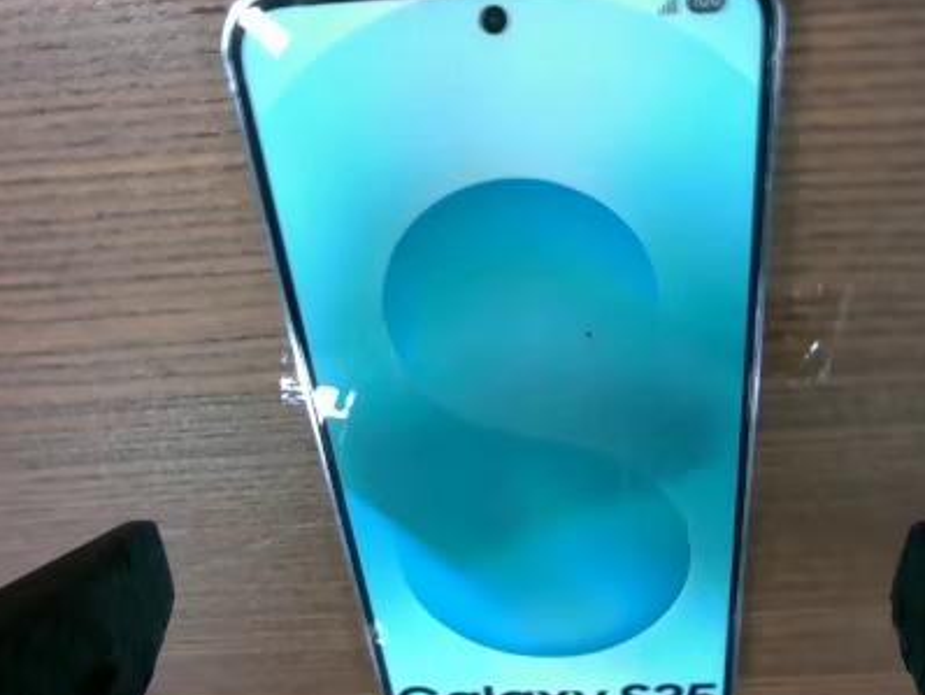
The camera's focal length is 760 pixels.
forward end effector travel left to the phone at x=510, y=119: 0.03 meters.
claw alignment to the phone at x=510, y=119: 0.00 meters to the left, 0.05 meters up.
